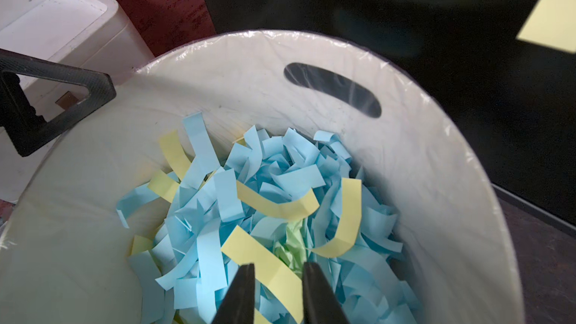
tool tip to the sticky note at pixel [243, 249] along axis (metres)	0.06
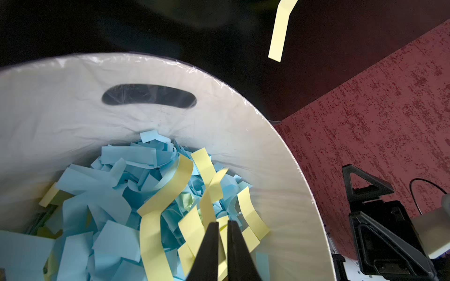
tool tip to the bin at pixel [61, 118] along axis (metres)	0.04
